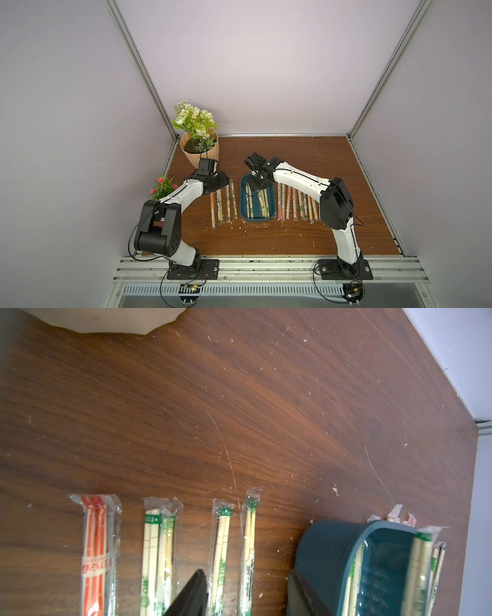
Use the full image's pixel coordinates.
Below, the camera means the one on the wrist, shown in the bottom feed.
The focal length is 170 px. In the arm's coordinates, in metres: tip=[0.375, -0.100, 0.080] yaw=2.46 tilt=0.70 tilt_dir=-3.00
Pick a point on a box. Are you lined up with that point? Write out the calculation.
Box: at (324, 553)
Spot straight below the gripper: (211, 539)
Error right in the picture: about 0.087 m
Error up in the picture: about -0.013 m
Picture right, in the arm's axes = (cos(yaw), sin(yaw)) = (cos(2.46), sin(2.46)) = (-0.777, 0.630)
Picture up, in the arm's axes = (-sin(yaw), cos(yaw)) = (-0.630, -0.777)
Move = error right * picture right + error up * picture up = 0.087 * (-0.777, 0.630) + (-0.013) * (-0.630, -0.777) = (-0.059, 0.065) m
New position = tip + move = (0.375, -0.100) + (-0.059, 0.065) = (0.316, -0.035) m
Length of the move = sqrt((-0.059)^2 + 0.065^2) = 0.088 m
Lined up (within 0.02 m)? 0.088 >= 0.02, so no
